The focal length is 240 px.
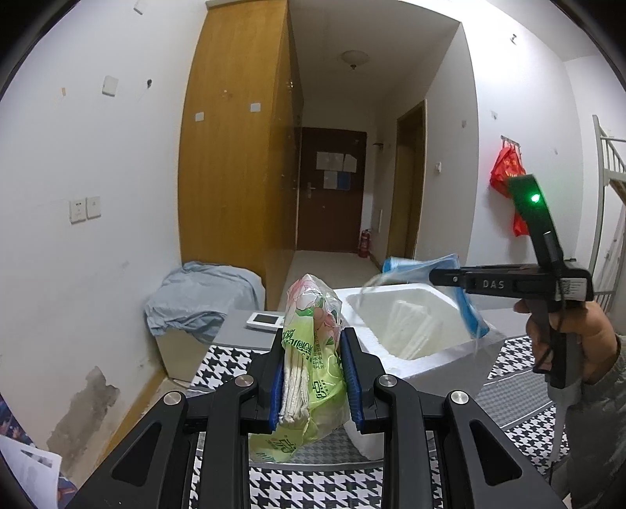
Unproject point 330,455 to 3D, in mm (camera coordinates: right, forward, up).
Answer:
(20, 237, -228)

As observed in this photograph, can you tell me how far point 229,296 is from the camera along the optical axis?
1147mm

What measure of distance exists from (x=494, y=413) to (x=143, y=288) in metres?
1.422

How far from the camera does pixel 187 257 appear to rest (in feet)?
4.731

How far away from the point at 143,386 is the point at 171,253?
0.811m

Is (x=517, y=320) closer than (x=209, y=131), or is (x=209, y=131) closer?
(x=517, y=320)

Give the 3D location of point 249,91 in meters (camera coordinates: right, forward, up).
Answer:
(-0.385, 1.093, 1.069)

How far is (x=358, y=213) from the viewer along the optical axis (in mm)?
3851

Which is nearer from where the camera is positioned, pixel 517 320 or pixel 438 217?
pixel 517 320

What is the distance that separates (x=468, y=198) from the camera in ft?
4.221

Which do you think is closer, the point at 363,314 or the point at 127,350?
the point at 363,314

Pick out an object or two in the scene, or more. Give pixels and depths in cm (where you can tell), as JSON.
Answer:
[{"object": "white foam box", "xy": [414, 354]}, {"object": "masks", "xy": [470, 309], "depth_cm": 21.7}, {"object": "green floral tissue pack", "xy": [308, 353], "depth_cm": 8.9}, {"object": "wooden wardrobe", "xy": [235, 157], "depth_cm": 123.5}]

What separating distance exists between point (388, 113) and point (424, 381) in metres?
3.584

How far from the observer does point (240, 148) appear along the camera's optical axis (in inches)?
47.88

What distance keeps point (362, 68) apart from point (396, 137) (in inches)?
38.24

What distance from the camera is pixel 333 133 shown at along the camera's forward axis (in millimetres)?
3411

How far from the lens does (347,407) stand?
0.098m

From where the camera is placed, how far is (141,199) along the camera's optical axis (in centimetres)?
93.7
